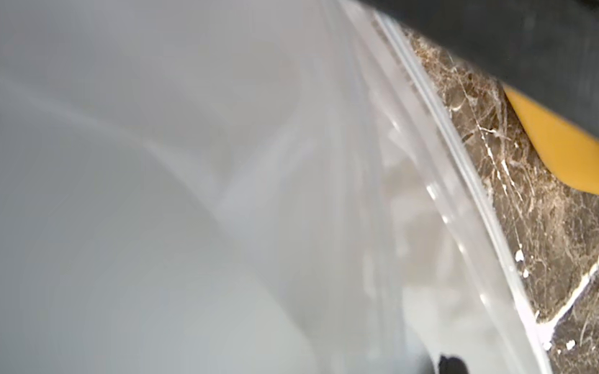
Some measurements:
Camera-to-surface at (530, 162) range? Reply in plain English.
25 cm from the camera.
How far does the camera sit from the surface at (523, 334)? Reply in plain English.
Estimated at 25 cm.
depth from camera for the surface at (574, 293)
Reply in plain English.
The depth is 27 cm.
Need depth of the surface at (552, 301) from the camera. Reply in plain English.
I'd estimate 26 cm.
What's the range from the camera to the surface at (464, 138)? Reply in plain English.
23 cm.
